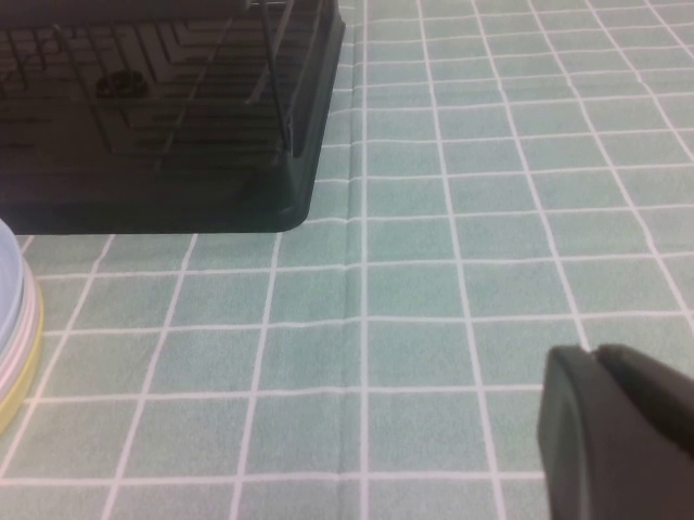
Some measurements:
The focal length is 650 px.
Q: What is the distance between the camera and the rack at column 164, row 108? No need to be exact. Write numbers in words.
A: Sixteen inches
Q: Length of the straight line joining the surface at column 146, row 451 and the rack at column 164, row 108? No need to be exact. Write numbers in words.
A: Nine inches
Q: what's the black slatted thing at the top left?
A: looks like a dish rack
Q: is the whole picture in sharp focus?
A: no, the dark gripper part at the lower right is blurry while the checked surface is fairly clear.
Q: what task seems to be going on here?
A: maybe putting dishes in a rack
